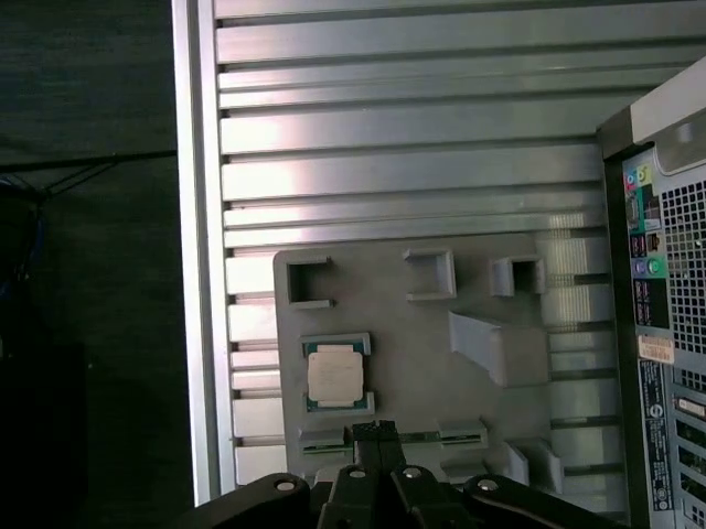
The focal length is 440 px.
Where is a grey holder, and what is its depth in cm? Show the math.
Pixel: (511, 352)
Edge pixels: (493, 379), (503, 325)
Span in pixels = √((503 - 493)² + (379 - 325)²) = 55 px
True span ≈ 2.9 cm
Distance from the camera = focal length × true span / span in pixels = 440 × 2.9 / 55 = 23.2 cm
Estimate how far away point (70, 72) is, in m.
1.26
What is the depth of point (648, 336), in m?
0.33
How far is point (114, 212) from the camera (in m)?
1.23
